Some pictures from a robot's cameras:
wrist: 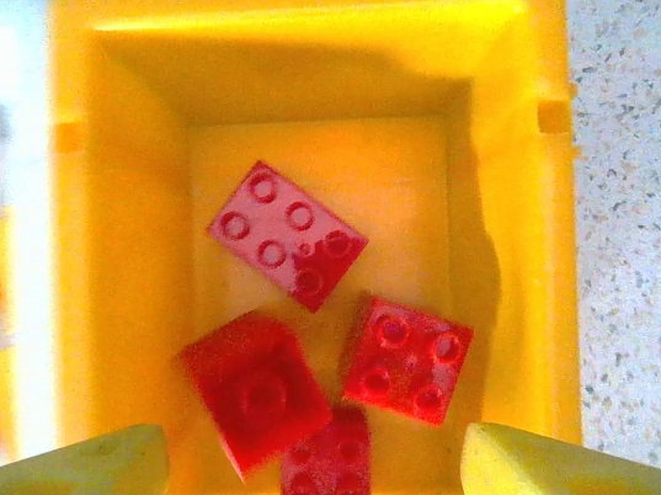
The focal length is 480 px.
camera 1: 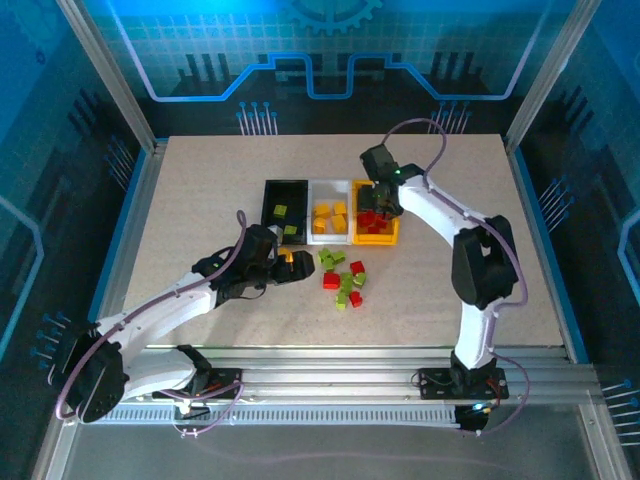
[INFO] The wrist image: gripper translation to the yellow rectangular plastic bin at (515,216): 49 mm to the right, 32 mm up, 42 mm forward
